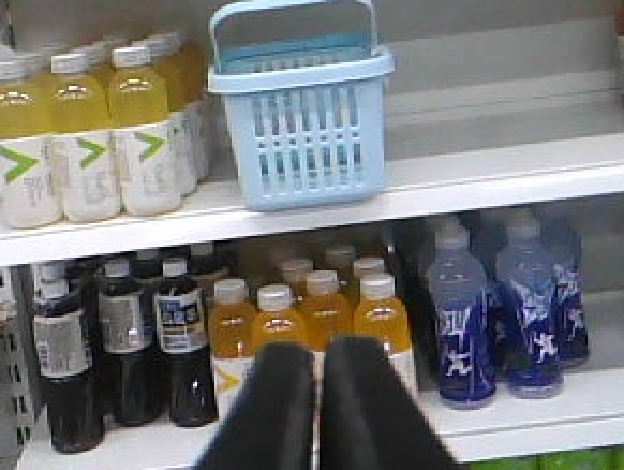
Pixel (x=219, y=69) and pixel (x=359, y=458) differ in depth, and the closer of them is pixel (x=359, y=458).
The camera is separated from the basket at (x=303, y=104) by 1069 millimeters.
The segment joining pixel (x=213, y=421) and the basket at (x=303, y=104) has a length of 449 millimeters.
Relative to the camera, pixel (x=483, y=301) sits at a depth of 1259 millimeters.
